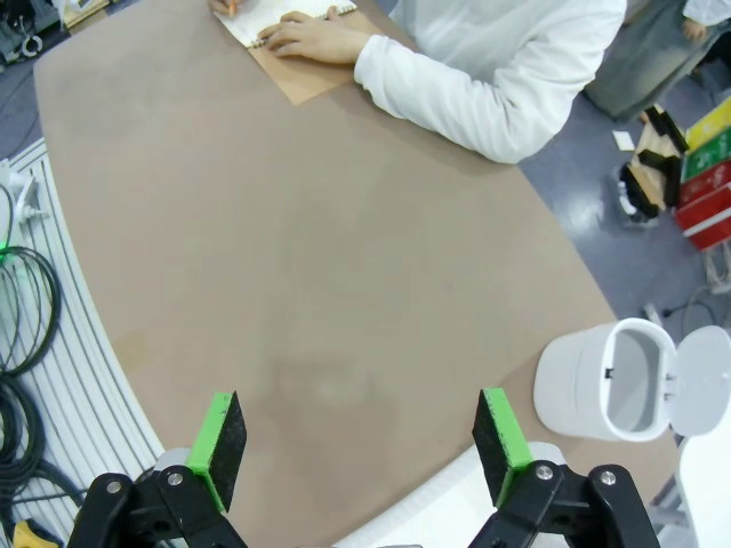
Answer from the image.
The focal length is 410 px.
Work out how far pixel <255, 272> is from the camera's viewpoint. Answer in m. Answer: 0.475m
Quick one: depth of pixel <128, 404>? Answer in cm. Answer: 53.1cm
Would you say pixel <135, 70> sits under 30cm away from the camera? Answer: Nope
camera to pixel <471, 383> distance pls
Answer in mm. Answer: 481mm
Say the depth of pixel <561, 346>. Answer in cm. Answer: 46.5cm
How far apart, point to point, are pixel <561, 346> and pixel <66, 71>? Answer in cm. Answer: 86.5cm
